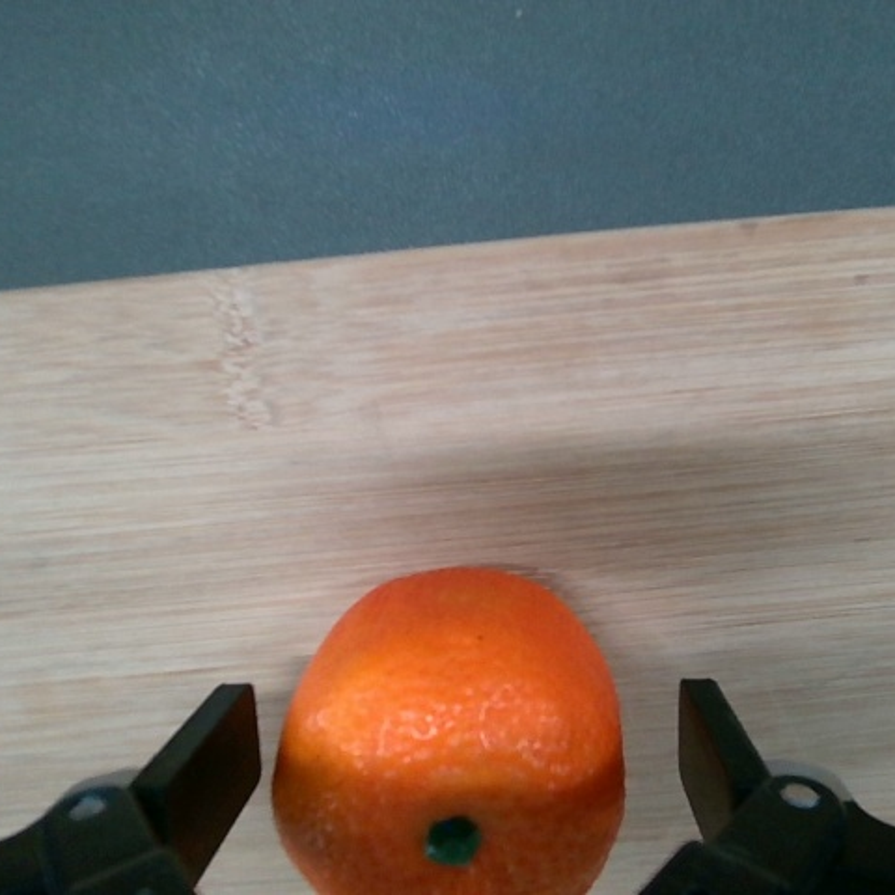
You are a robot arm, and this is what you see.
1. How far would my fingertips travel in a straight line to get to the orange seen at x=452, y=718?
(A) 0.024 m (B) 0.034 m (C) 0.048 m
C
